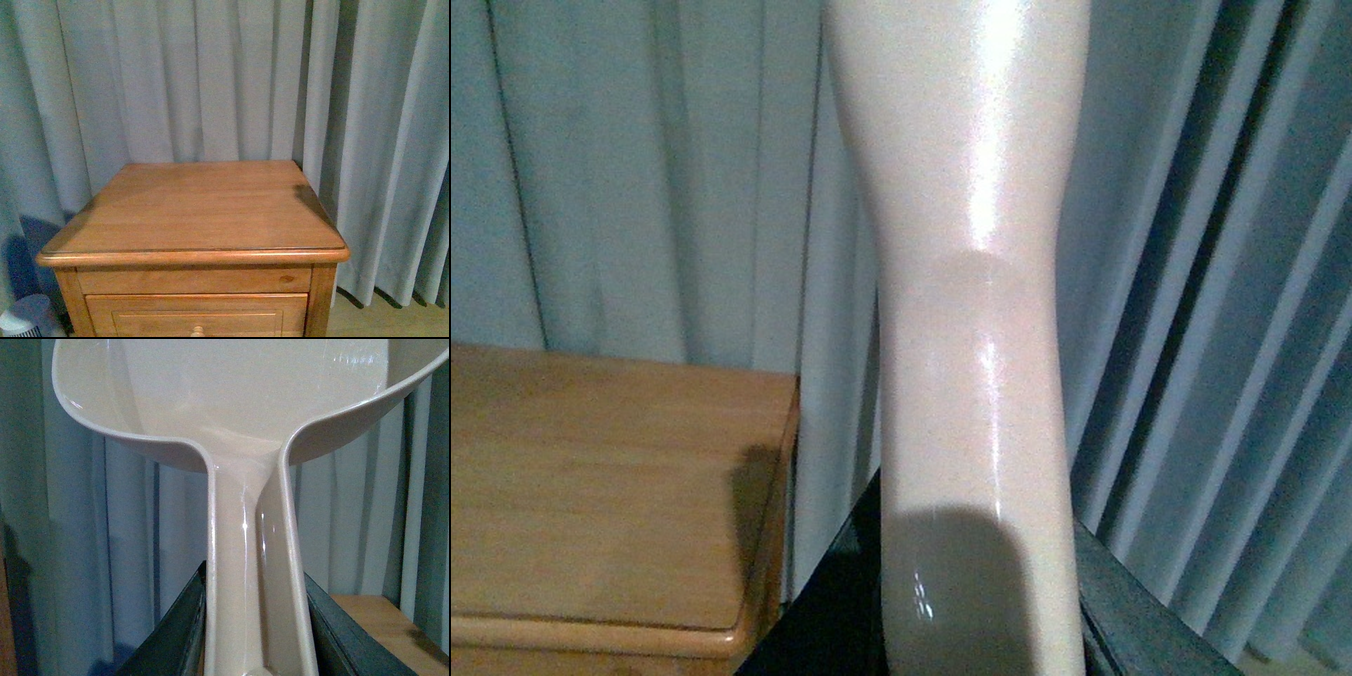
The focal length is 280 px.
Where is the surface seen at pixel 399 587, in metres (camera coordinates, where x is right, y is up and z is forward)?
(0.454, -0.197, 0.718)

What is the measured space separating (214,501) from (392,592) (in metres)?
0.809

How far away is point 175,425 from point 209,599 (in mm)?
136

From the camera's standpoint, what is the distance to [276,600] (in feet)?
0.269

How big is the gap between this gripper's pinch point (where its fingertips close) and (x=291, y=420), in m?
0.108

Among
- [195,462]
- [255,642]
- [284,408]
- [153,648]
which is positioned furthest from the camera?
[284,408]

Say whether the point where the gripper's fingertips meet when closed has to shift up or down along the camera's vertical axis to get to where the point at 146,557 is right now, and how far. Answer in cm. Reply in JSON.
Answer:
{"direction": "down", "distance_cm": 10.2}

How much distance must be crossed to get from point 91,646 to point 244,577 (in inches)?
32.52

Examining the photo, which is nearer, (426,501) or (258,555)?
(258,555)

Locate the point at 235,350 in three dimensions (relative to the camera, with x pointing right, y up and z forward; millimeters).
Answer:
(8, 109, 189)

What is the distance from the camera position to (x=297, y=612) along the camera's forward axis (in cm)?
7.2

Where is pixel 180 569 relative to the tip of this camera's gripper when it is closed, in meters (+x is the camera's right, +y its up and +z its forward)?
(-0.122, -0.127, 0.612)

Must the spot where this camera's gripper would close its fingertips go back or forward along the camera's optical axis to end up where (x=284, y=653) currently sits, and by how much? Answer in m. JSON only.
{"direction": "back", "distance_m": 0.026}

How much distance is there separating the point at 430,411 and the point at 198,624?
0.760 meters

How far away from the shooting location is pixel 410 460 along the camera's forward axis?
0.652m

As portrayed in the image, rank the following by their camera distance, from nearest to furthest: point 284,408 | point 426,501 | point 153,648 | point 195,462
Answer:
point 153,648 < point 195,462 < point 284,408 < point 426,501

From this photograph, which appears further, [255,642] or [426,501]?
[426,501]

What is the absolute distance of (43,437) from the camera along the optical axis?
0.717 metres

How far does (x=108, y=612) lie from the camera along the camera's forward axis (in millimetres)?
775

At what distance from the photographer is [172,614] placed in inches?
2.82

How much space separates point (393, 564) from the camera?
0.714 meters

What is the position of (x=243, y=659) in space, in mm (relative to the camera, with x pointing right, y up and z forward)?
(5, -44, 81)

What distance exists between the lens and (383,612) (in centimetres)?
68.9

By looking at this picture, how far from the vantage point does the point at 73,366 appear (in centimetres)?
16.4

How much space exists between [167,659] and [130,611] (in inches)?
29.87

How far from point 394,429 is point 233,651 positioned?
0.739 metres
